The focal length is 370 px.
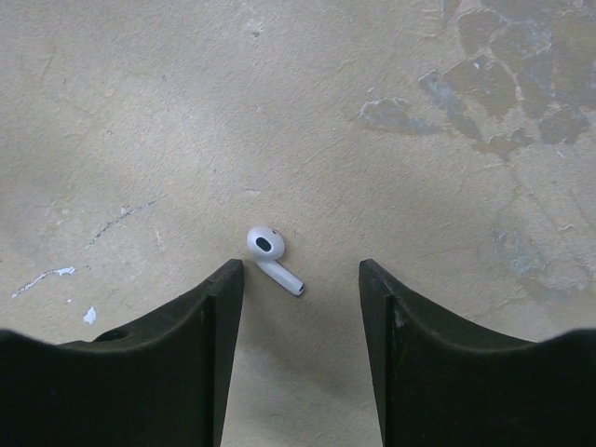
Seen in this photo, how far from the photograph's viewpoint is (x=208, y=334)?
9.2 centimetres

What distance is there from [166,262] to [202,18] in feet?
0.329

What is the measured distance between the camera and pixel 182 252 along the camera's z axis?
154mm

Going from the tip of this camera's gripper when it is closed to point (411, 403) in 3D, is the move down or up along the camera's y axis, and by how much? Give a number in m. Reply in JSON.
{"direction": "down", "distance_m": 0.021}

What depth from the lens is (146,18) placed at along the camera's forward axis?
14.5cm

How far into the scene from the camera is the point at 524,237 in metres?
0.152

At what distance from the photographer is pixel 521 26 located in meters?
0.144

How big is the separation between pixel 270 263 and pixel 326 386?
60mm

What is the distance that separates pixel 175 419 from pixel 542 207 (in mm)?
155

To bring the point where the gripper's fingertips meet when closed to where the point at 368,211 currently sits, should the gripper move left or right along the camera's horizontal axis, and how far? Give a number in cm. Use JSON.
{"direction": "right", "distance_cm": 2.8}

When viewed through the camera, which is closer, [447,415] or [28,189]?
[447,415]

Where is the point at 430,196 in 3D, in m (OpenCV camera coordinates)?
(0.052, -0.013, 0.151)

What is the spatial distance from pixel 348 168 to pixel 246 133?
0.145 feet

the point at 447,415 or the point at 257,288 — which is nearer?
the point at 447,415

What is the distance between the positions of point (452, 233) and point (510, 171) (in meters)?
0.035

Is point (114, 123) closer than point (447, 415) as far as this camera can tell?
No

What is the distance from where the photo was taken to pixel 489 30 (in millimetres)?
144

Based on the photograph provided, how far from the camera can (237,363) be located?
15.8cm

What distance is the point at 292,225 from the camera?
0.152 metres

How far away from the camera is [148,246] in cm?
15.4

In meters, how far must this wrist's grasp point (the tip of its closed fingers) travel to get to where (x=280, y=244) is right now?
0.013

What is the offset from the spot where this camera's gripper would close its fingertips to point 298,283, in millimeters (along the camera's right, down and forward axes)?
(-1, 7, 2)

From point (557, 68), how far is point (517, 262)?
80 mm

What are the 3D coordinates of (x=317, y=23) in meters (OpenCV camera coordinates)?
(0.005, -0.082, 0.145)

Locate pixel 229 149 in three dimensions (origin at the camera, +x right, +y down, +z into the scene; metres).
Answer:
(-0.031, -0.032, 0.150)
